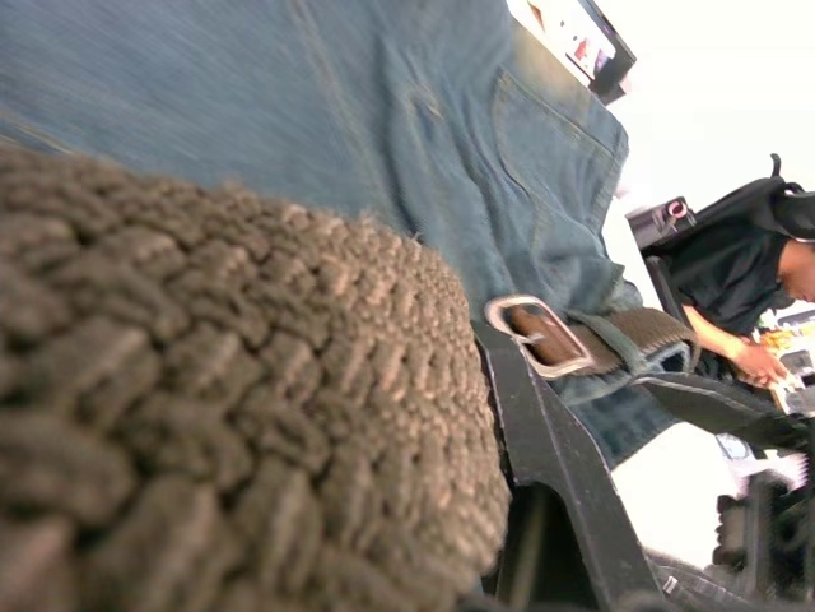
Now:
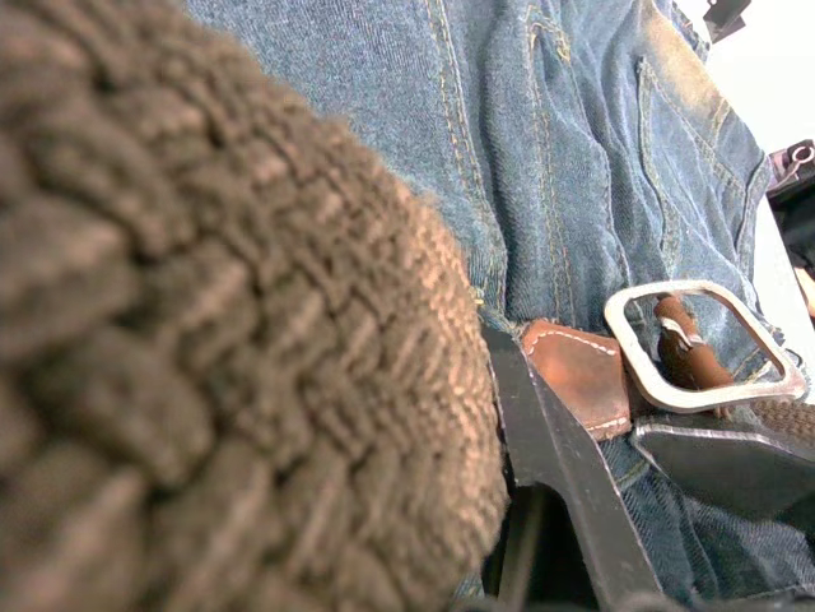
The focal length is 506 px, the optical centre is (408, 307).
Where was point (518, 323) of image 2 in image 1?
hidden
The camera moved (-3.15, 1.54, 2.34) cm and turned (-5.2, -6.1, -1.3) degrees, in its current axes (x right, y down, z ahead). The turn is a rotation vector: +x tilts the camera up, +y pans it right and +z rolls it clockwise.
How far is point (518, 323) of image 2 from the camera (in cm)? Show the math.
Same point in image 1: hidden, so can't triangulate
Estimated depth ~ 13.8 cm
